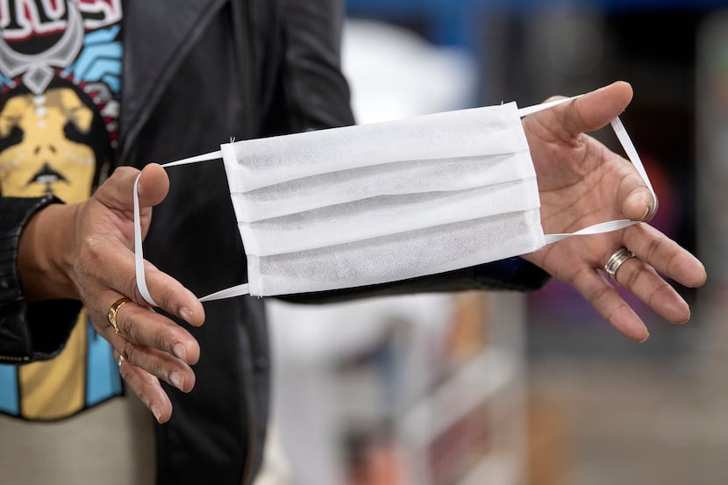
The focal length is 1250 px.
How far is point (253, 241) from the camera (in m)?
0.709
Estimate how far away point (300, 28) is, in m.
0.871
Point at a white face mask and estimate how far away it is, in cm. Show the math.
Location: (383, 201)
Edges: (138, 236), (639, 162)
Apparent span = sqrt((639 - 138)**2 + (236 - 162)**2) = 506 px
Actual span ~ 29.5 cm
Distance = focal length * actual span / apparent span = 1250 * 29.5 / 506 = 72.9 cm
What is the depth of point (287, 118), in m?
0.875
